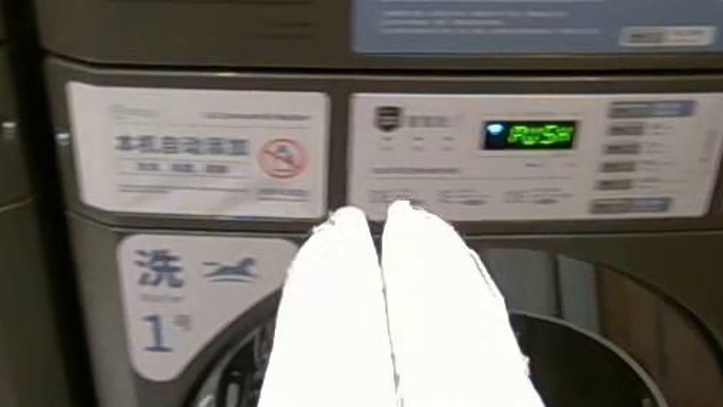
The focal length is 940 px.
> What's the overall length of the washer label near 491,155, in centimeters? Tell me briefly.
About 27.9cm.
